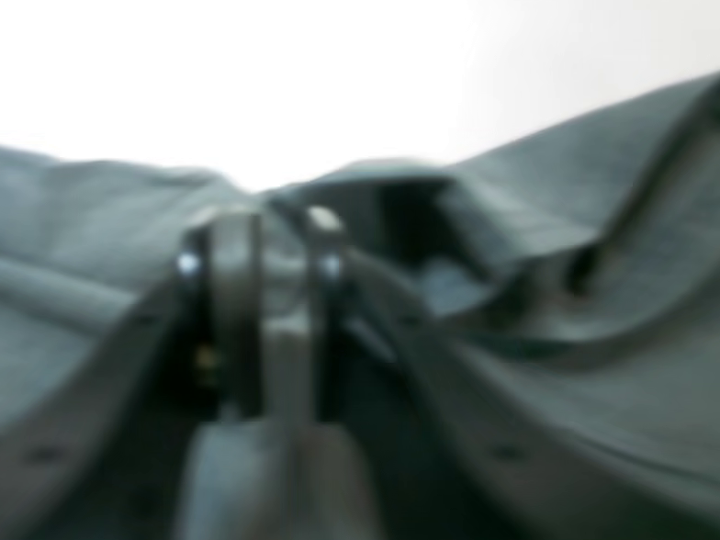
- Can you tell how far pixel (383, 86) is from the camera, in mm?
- 197 millimetres
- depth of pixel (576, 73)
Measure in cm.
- 22.8 centimetres
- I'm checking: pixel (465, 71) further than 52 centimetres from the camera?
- no
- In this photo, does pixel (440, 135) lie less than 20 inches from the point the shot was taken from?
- yes
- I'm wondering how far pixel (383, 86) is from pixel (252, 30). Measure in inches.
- 2.1 inches
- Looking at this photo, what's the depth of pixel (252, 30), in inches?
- 7.5 inches
